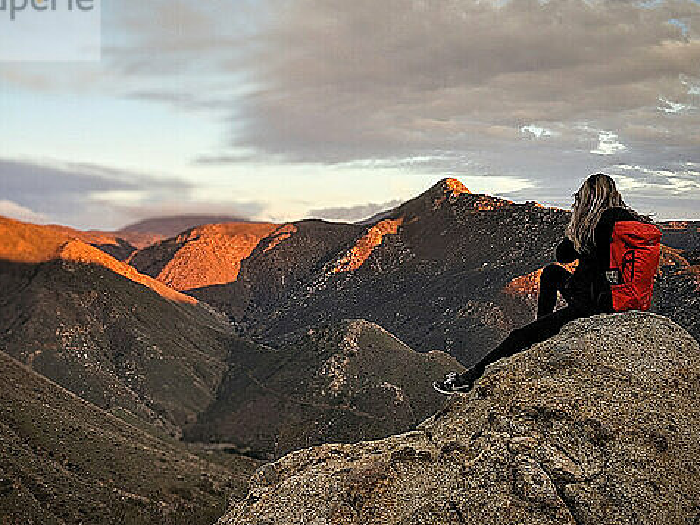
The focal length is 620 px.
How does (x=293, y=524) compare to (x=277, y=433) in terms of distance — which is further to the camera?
(x=277, y=433)

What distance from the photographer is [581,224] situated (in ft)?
26.0

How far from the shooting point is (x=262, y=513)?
21.9 feet

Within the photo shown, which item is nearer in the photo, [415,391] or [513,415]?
[513,415]

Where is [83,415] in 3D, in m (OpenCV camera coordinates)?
(-21.01, 12.05, 47.66)

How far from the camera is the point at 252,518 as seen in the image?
6.73 meters

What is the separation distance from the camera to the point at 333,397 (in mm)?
73345

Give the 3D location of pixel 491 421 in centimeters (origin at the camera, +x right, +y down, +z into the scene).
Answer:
(151, 170, 667)

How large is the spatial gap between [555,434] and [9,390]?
146 ft

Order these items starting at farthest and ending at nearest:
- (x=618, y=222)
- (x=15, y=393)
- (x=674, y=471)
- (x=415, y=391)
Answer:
(x=415, y=391)
(x=15, y=393)
(x=618, y=222)
(x=674, y=471)

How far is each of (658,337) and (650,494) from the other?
2150mm

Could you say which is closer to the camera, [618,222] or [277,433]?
[618,222]

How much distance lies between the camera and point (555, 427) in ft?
20.8

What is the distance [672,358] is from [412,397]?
62221 mm

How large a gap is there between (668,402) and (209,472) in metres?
45.4

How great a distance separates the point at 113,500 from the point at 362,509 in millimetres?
30847

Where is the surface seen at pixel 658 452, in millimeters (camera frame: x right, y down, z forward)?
(2931, 1814, 6021)

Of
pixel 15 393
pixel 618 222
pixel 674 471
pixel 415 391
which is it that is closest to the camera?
pixel 674 471

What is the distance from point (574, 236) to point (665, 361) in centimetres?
184

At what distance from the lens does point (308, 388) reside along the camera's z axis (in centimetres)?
7875

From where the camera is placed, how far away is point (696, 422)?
6.45 m

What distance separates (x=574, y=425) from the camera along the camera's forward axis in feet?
20.7

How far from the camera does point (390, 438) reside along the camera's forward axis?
7.58 metres
